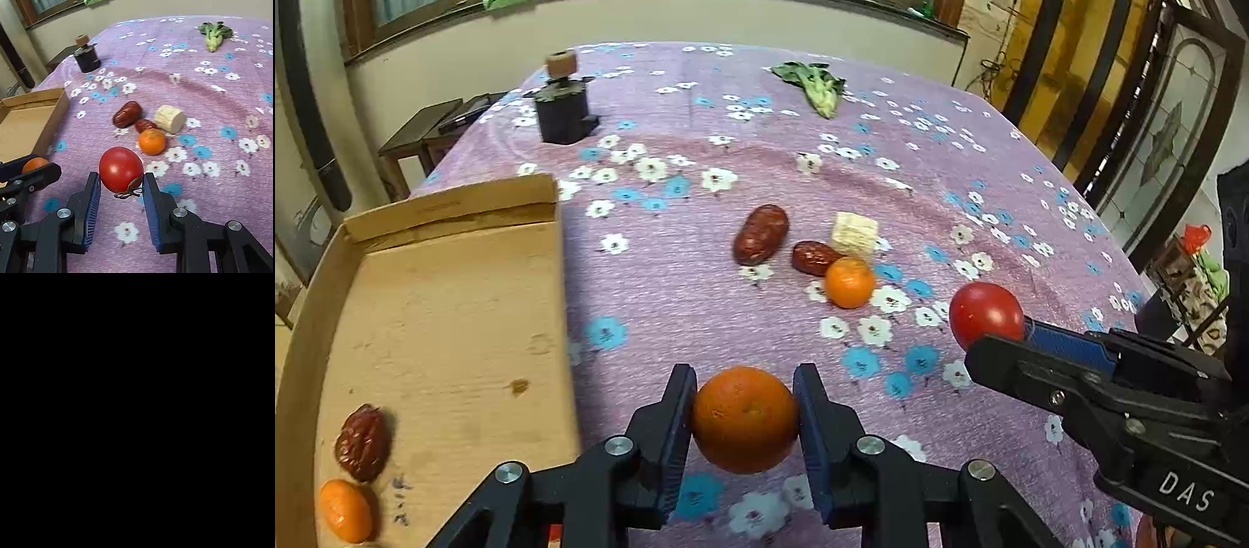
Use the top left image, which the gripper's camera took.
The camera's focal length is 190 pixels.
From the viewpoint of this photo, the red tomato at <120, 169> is 11.1 centimeters away.
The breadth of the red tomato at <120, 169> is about 2.8 centimeters.
